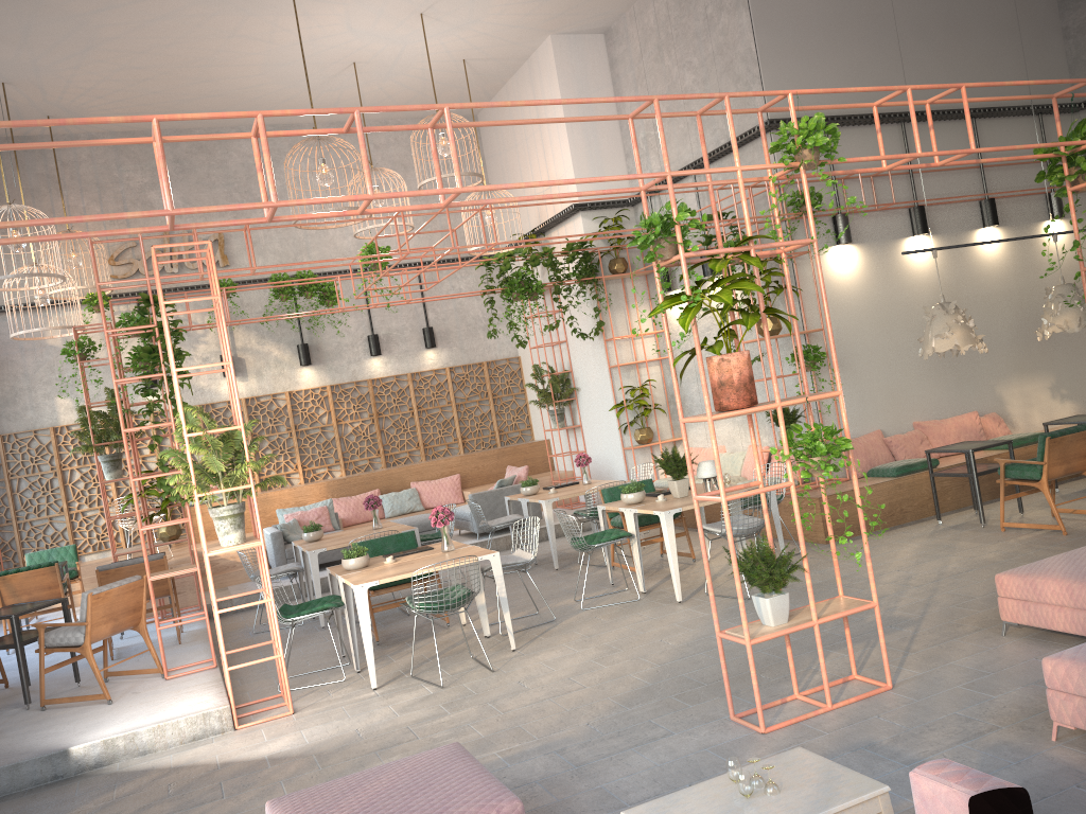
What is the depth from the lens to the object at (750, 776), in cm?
350.3
